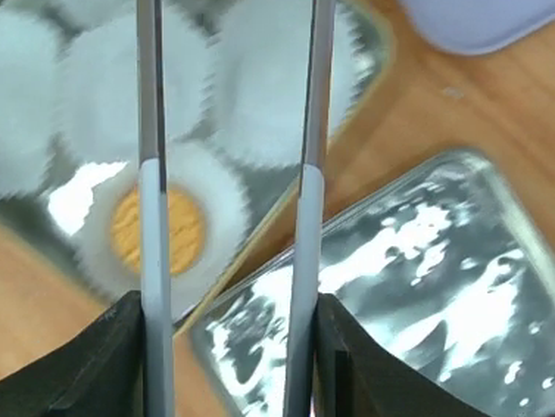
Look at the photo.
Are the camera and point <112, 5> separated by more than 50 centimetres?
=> No.
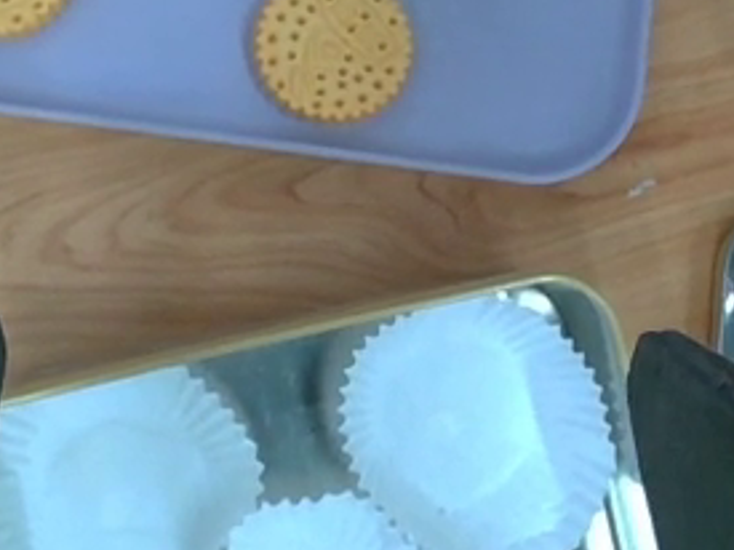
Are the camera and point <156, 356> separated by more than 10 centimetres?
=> Yes.
